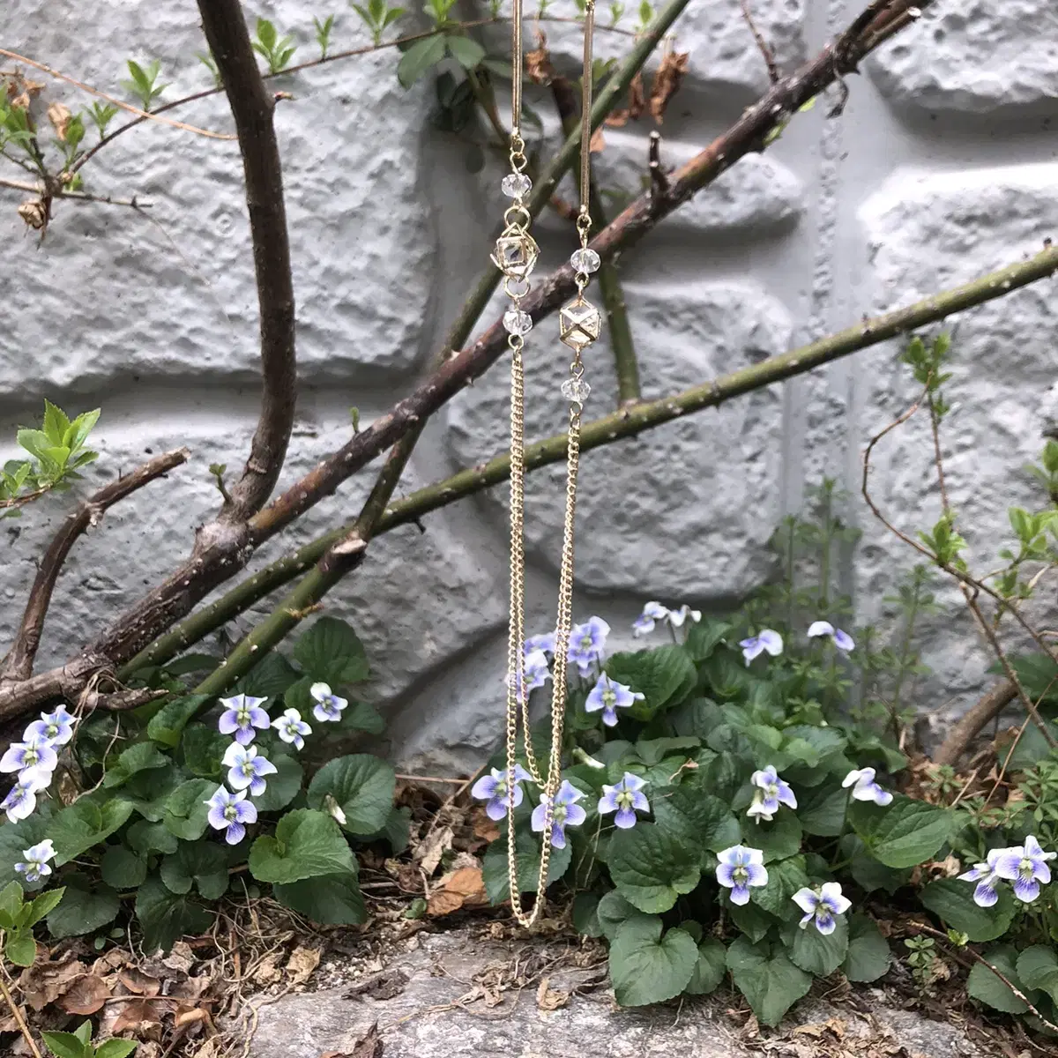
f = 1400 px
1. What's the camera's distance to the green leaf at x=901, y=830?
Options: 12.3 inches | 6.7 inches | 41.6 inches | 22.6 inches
22.6 inches
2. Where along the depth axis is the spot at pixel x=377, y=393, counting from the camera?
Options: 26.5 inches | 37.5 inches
26.5 inches
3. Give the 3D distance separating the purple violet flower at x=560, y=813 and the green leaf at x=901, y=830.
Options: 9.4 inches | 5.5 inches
5.5 inches
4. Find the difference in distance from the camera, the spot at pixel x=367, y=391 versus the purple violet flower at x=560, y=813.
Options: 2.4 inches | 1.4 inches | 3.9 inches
3.9 inches
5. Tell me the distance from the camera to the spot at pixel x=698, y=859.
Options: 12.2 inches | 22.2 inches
22.2 inches
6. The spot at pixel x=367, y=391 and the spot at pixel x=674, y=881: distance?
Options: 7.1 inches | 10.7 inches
10.7 inches
